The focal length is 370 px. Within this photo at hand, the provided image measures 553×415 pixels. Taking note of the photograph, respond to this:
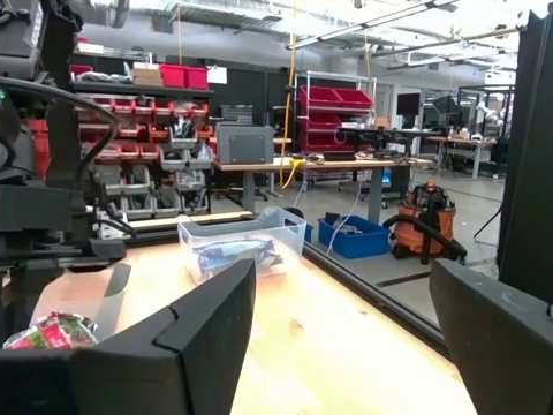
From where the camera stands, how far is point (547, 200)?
194.5cm

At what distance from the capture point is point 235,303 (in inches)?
3.34

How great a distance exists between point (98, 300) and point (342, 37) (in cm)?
525.5

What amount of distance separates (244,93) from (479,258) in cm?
274.2

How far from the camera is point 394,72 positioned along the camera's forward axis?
5.142 meters

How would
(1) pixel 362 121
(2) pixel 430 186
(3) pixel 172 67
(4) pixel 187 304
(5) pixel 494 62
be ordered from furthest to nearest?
(5) pixel 494 62 → (1) pixel 362 121 → (2) pixel 430 186 → (3) pixel 172 67 → (4) pixel 187 304

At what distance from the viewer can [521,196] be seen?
216.7 centimetres

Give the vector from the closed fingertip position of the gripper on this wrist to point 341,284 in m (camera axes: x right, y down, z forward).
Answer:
(0.082, 0.100, 0.463)

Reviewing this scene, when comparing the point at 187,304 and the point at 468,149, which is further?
the point at 468,149

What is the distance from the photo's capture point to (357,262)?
9.153 ft

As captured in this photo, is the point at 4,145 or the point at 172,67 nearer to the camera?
the point at 4,145

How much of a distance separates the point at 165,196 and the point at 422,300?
1705 millimetres

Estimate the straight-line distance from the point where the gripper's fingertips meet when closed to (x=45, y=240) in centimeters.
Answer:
30.4

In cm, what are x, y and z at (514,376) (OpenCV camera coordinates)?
(4.5, 3.2, 6.6)

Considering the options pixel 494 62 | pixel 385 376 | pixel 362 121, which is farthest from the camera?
pixel 494 62

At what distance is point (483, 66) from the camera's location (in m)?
5.096

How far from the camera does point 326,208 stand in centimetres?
370.5

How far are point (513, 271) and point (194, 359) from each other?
2.695 m

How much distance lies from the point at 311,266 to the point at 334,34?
4973 millimetres

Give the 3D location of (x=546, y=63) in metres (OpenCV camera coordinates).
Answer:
(1.516, -0.807, 1.956)

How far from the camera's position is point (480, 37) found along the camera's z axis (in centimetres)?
480.4

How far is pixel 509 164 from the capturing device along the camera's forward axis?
2342 mm

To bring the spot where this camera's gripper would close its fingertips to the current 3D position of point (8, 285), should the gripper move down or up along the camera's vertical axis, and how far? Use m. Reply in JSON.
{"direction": "down", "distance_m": 0.043}

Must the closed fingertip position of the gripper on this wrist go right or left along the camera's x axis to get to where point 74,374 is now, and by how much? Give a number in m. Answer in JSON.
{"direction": "left", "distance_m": 0.039}

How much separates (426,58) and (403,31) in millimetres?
491

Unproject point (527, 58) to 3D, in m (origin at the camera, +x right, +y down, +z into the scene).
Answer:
(1.539, -0.918, 2.152)

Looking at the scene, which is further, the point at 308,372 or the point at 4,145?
the point at 308,372
